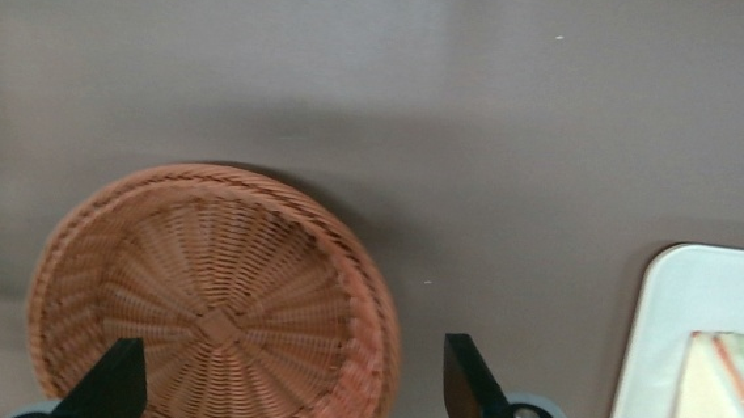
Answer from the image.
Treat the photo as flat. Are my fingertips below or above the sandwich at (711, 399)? In the photo, the fingertips are above the sandwich at (711, 399).
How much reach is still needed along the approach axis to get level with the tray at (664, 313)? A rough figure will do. Roughly 24 centimetres ahead of the tips.
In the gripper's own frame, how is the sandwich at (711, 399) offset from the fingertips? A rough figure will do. Shift 32 centimetres right, 18 centimetres down and 21 centimetres forward.
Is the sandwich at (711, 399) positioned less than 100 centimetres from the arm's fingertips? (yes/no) yes
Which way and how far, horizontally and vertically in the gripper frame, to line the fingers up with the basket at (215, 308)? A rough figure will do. In the end effector's frame, pointing the fingers straight at the basket at (215, 308) calls for a shift of 8 centimetres left and 12 centimetres down.
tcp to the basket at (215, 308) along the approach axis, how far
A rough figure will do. 26 centimetres from the fingertips.
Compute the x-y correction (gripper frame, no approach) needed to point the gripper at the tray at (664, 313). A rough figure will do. Aligning the claw with the tray at (664, 313) in the tool frame takes 29 centimetres right and 12 centimetres down.
